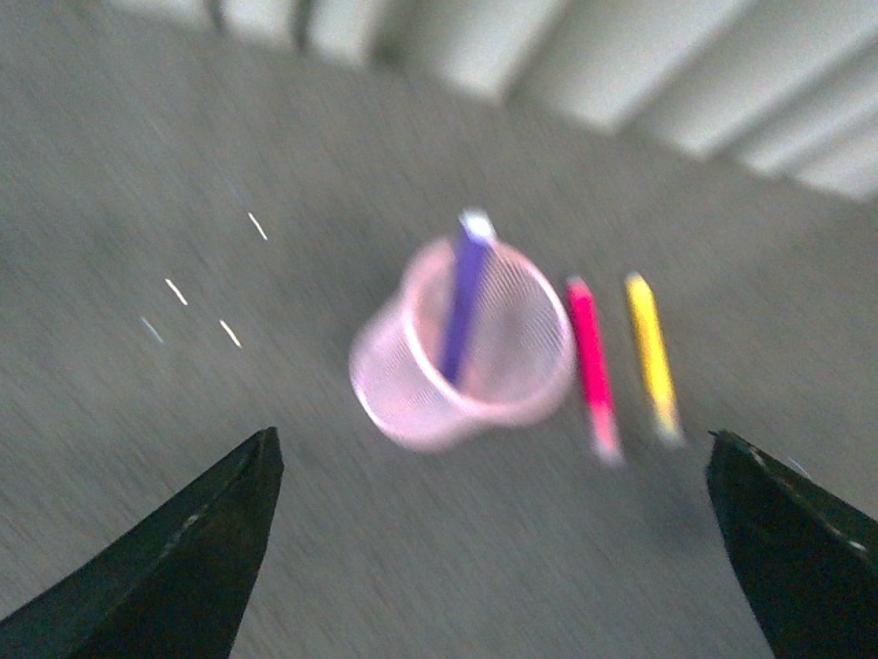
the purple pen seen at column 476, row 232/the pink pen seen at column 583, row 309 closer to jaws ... purple pen
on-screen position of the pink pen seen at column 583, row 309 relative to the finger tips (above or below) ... above
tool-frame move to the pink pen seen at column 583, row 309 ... right: 0.099 m, down: 0.116 m and forward: 0.286 m
